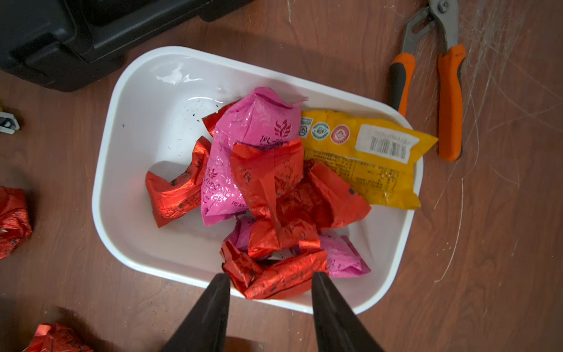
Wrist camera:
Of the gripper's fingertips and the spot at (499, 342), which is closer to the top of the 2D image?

the gripper's fingertips

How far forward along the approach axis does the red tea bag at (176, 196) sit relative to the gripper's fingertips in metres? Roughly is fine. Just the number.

0.09

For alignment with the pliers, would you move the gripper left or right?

right

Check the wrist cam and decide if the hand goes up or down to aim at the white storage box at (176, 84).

up

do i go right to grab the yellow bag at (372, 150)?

yes

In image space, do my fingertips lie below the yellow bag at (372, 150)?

yes

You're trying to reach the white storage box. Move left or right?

left

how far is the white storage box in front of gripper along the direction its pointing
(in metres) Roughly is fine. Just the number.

0.14

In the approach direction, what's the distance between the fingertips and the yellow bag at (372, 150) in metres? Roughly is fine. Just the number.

0.08

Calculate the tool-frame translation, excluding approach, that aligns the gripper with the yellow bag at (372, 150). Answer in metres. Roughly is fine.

right by 0.07, then up by 0.04

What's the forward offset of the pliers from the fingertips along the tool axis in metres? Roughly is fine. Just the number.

0.19

